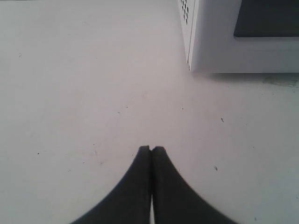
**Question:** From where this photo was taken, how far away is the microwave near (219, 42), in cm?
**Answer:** That's 31.2 cm.

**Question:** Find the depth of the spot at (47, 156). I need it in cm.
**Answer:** The spot at (47, 156) sits about 26.5 cm away.

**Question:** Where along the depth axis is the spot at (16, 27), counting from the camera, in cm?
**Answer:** The depth is 53.9 cm.

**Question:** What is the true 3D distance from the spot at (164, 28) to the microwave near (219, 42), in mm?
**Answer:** roughly 233 mm

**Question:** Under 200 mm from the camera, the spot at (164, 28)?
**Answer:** no

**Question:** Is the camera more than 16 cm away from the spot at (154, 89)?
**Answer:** yes

